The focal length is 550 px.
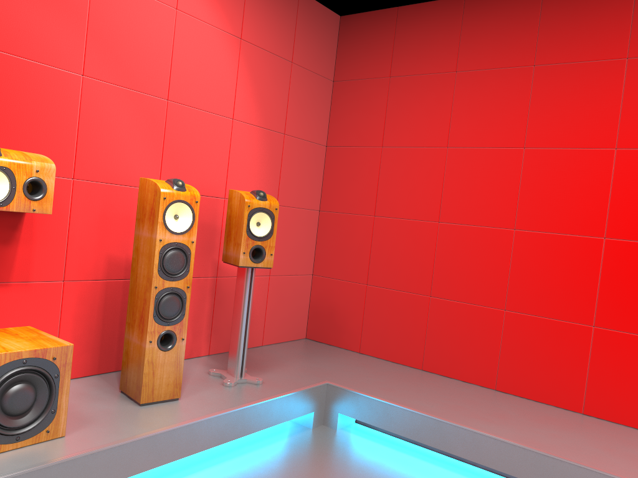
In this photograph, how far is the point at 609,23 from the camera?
10.2 ft

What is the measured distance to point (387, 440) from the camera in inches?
121

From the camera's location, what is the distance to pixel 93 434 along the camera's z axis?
216 cm

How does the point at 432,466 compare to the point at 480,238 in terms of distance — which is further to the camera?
the point at 480,238

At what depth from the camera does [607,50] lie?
10.2 feet

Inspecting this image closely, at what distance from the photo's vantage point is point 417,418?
2851mm

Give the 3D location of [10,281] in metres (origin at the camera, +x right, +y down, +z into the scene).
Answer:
(-1.39, 0.19, 2.49)

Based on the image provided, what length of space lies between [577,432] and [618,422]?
386mm

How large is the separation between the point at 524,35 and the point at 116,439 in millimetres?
3133

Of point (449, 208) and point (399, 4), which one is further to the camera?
point (399, 4)

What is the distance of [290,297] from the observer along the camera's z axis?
410cm

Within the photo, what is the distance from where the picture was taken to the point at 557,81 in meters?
3.26

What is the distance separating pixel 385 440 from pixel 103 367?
5.18ft

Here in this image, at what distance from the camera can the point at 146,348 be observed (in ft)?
8.21

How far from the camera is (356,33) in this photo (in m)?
4.13

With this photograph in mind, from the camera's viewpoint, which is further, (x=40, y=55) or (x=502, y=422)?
(x=502, y=422)

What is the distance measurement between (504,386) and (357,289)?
1202 mm

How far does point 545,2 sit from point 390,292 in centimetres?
207

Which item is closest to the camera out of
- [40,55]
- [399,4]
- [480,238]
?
[40,55]

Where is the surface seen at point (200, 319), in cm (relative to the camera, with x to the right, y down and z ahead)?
(-73, 50, 342)

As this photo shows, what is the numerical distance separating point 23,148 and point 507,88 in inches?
107

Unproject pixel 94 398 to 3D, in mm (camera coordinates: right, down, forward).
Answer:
(-1037, 738, 2550)

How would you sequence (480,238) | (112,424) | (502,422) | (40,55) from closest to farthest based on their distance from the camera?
(112,424)
(40,55)
(502,422)
(480,238)
